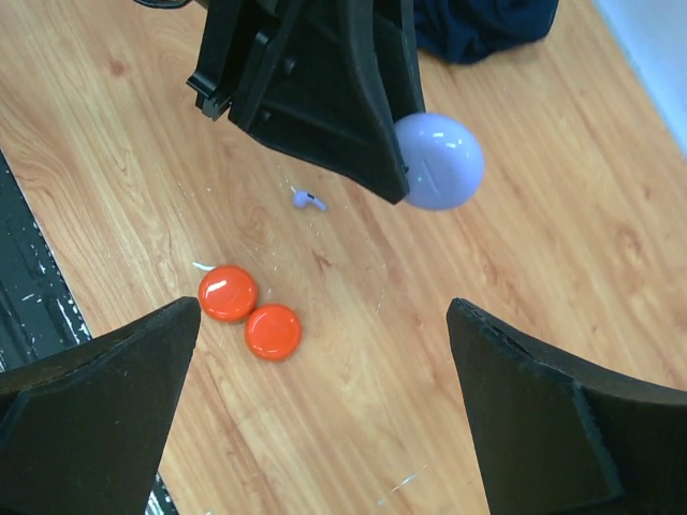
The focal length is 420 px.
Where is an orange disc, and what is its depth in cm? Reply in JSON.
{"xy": [228, 292], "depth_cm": 35.3}
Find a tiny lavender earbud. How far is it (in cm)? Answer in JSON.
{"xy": [302, 197], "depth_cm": 39.5}
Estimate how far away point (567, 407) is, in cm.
7.4
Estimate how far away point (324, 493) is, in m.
0.360
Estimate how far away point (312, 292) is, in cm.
39.2
